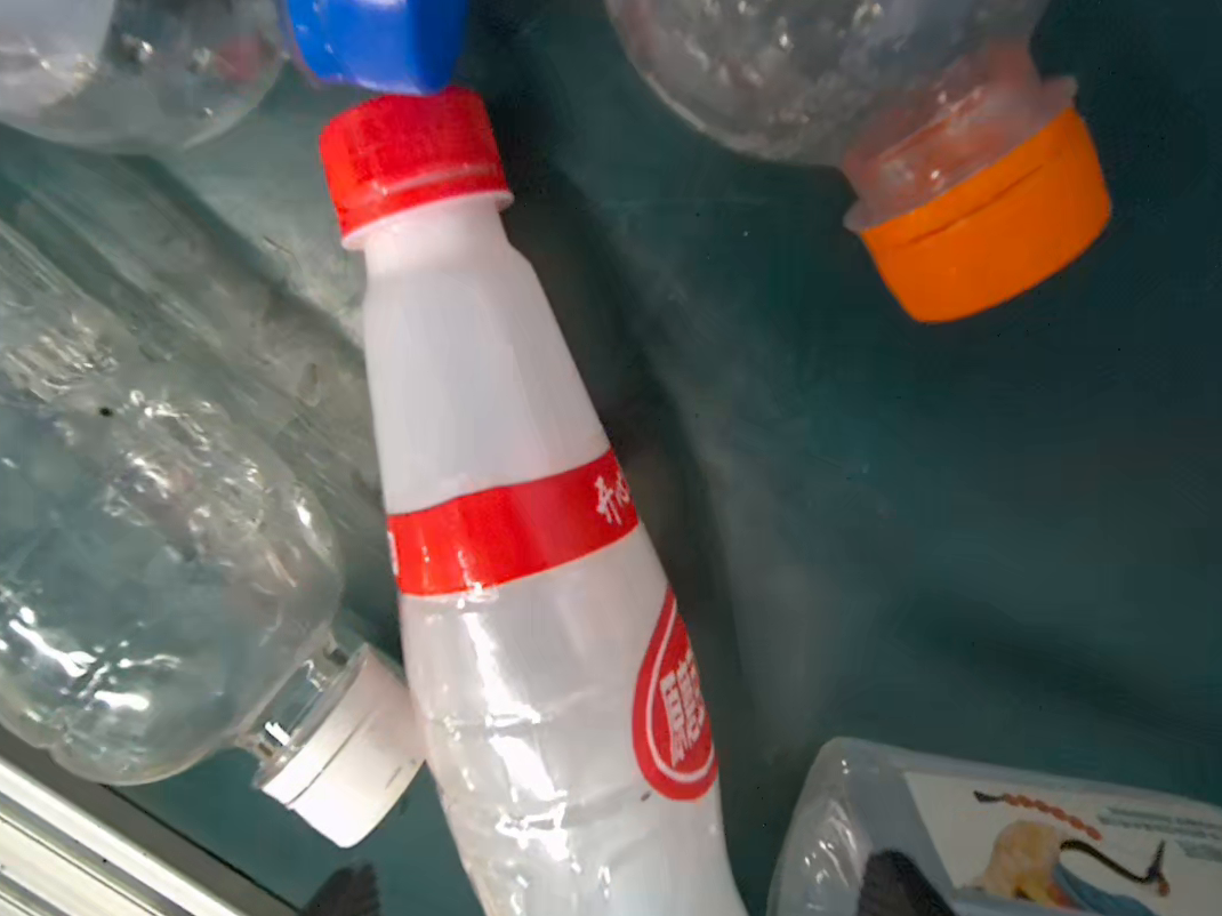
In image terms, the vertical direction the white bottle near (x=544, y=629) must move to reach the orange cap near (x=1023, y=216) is up.
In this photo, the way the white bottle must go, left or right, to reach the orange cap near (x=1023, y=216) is right.
